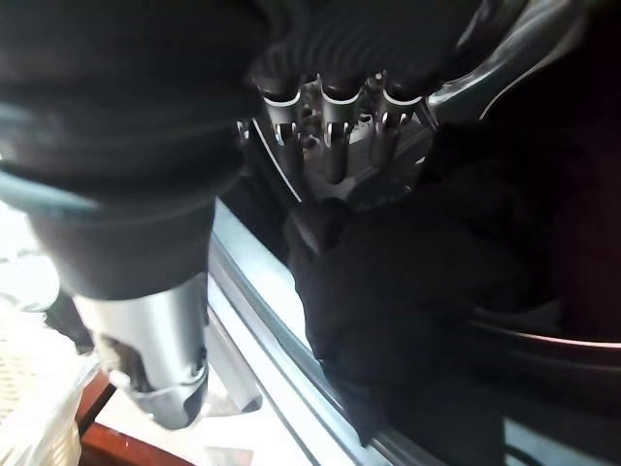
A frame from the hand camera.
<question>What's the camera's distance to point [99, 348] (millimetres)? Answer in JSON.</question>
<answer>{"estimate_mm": 78}</answer>
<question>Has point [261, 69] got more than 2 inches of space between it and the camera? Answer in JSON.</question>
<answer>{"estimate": true}</answer>
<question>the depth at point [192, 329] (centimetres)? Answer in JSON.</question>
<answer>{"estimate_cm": 8}</answer>
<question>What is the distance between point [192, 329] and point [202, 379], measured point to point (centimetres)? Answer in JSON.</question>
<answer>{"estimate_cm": 2}</answer>
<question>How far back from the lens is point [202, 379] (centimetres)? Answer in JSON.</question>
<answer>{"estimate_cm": 9}</answer>
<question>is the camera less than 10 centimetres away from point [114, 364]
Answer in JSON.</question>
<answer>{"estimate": true}</answer>
